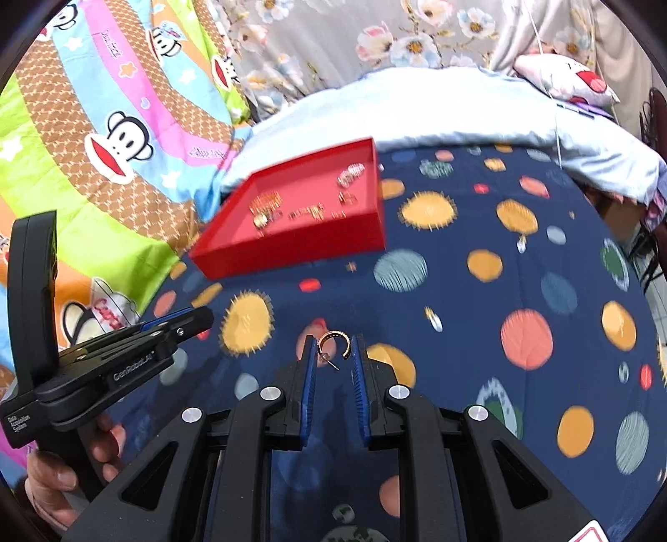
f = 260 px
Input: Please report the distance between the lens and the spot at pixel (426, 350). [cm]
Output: 17.8cm
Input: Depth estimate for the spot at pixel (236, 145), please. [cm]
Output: 66.1cm
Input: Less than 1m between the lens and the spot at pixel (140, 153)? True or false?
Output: true
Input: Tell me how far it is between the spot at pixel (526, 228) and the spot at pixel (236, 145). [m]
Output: 0.756m
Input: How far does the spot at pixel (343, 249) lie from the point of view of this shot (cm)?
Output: 26.3cm
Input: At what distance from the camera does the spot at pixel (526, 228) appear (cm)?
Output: 21.7cm
